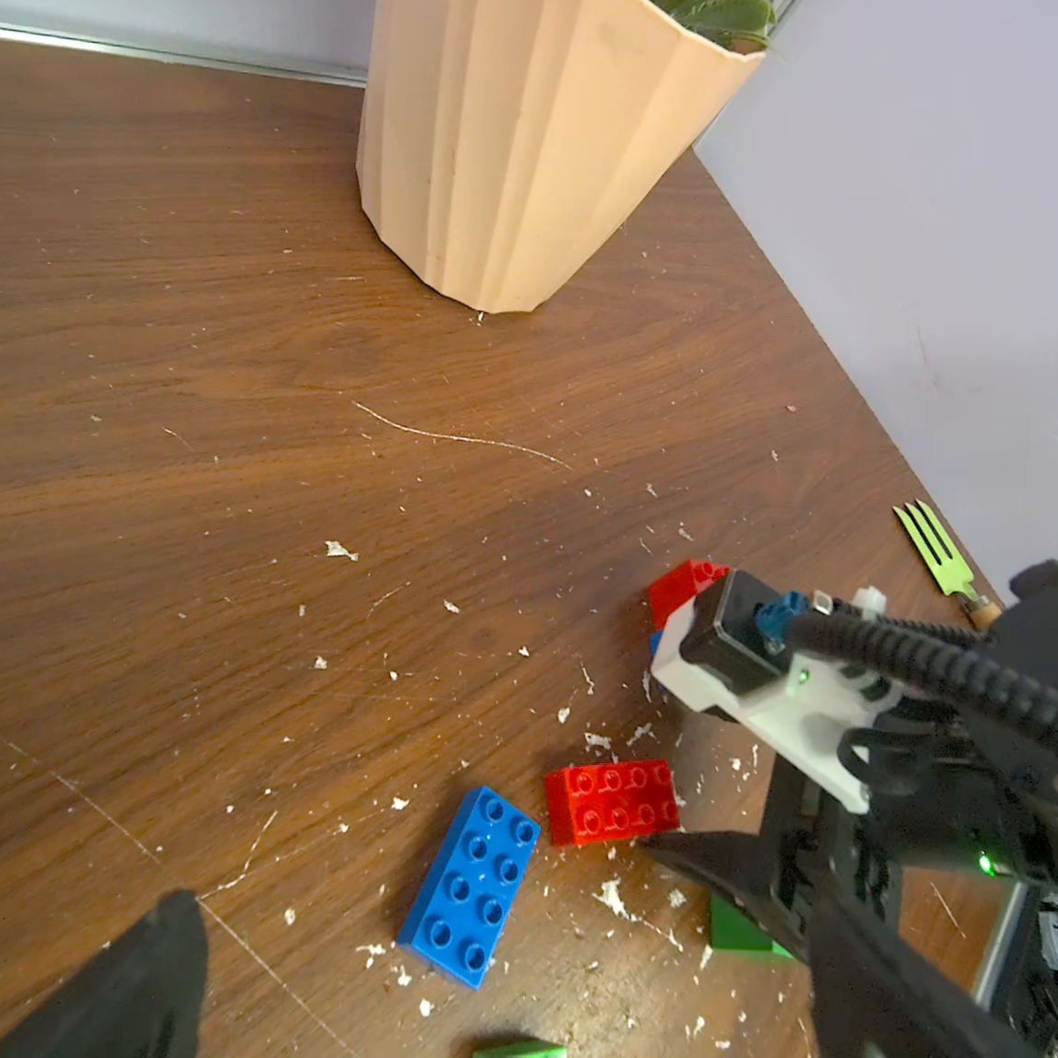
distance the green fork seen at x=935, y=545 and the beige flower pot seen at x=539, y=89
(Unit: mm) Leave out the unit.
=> 546
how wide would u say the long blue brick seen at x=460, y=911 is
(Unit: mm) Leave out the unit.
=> 35
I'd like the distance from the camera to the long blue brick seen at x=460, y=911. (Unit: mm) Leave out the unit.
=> 238
